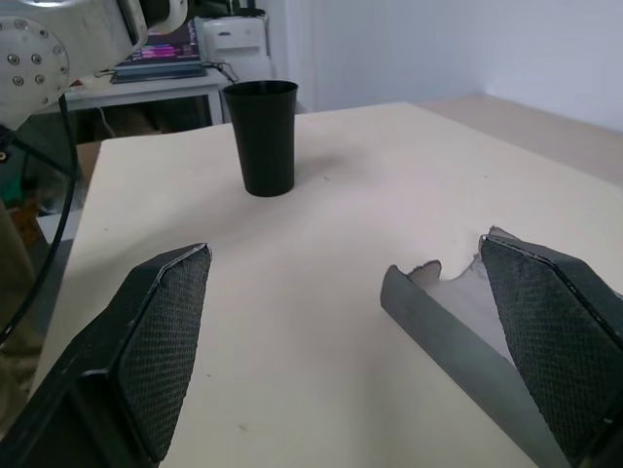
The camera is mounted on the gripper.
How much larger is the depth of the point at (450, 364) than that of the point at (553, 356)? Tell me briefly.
The point at (450, 364) is farther by 162 millimetres.
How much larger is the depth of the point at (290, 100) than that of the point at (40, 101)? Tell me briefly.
The point at (290, 100) is farther by 165 millimetres.
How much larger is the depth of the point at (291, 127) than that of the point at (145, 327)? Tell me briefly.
The point at (291, 127) is farther by 359 millimetres.
